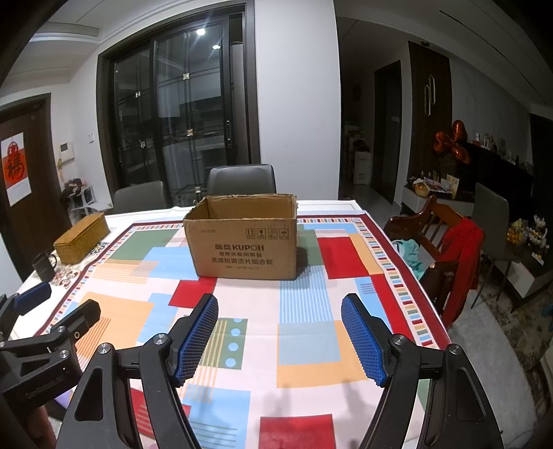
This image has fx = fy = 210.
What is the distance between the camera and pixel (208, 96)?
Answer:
The camera is 52.2 in from pixel (208, 96).
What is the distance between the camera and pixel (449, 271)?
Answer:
The camera is 20.8 in from pixel (449, 271).
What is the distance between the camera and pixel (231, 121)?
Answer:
The camera is 56.0 in from pixel (231, 121).
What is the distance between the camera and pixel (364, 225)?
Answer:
The camera is 26.6 in from pixel (364, 225).
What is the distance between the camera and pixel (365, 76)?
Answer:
The camera is 106.7 in from pixel (365, 76).
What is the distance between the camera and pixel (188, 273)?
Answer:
The camera is 19.4 in from pixel (188, 273).
